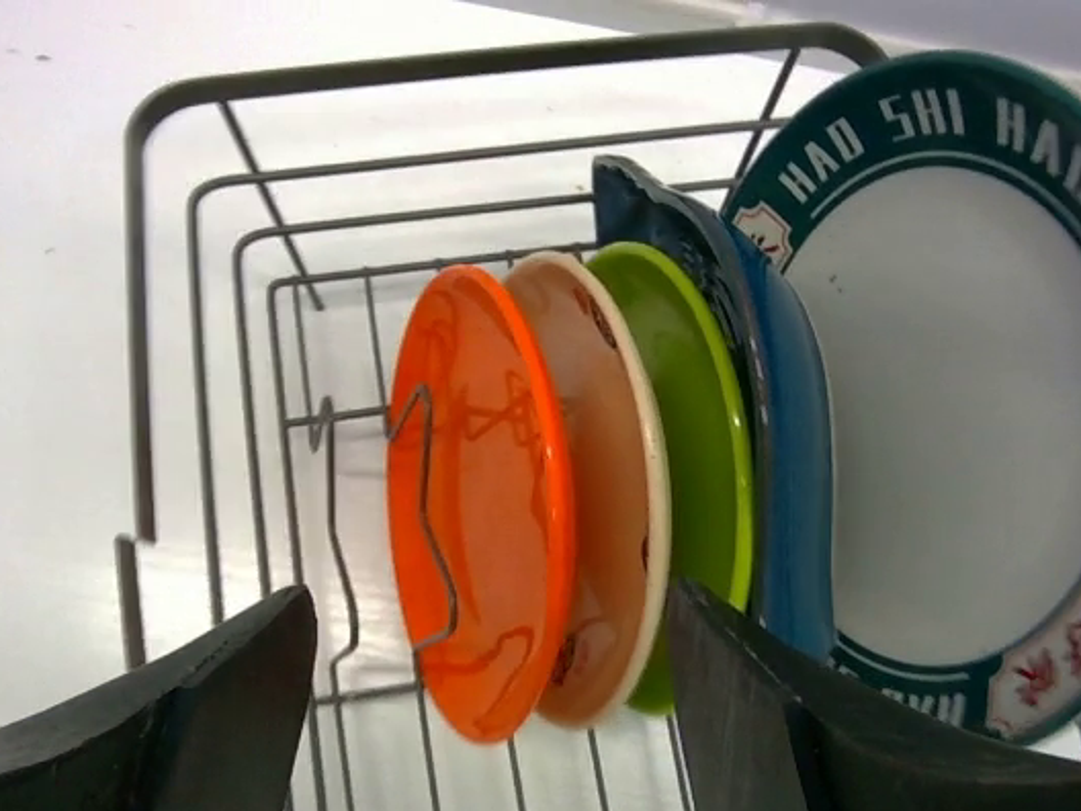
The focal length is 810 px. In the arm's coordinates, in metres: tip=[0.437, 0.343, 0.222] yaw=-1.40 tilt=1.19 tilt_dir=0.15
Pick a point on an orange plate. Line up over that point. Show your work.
Orange plate: pixel (498, 476)
Where the gripper would land: (491, 657)
Offset right in the picture ≈ 0.002 m
Offset up in the picture ≈ 0.046 m
Picture right, in the arm's axes = (cos(yaw), sin(yaw)) = (cos(-1.40), sin(-1.40)) = (0.170, -0.985)
Picture up, in the arm's axes = (-sin(yaw), cos(yaw)) = (0.985, 0.170)
Move = offset right × picture right + offset up × picture up = 0.002 × (0.170, -0.985) + 0.046 × (0.985, 0.170) = (0.046, 0.006) m
Target = tip + move = (0.437, 0.343) + (0.046, 0.006) = (0.483, 0.349) m
Distance to move = √(0.046² + 0.006²) = 0.046 m
Already lined up (within 0.02 m)? 0.046 ≥ 0.02, so no
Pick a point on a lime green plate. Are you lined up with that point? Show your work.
Lime green plate: pixel (670, 322)
Where the gripper would land: (491, 657)
Offset right in the picture ≈ 0.049 m
Offset up in the picture ≈ 0.083 m
Picture right, in the arm's axes = (cos(yaw), sin(yaw)) = (cos(-1.40), sin(-1.40)) = (0.170, -0.985)
Picture up, in the arm's axes = (-sin(yaw), cos(yaw)) = (0.985, 0.170)
Move = offset right × picture right + offset up × picture up = 0.049 × (0.170, -0.985) + 0.083 × (0.985, 0.170) = (0.090, -0.034) m
Target = tip + move = (0.437, 0.343) + (0.090, -0.034) = (0.527, 0.309) m
Distance to move = √(0.090² + (-0.034)²) = 0.096 m
Lined up (within 0.02 m)? 0.096 ≥ 0.02, so no
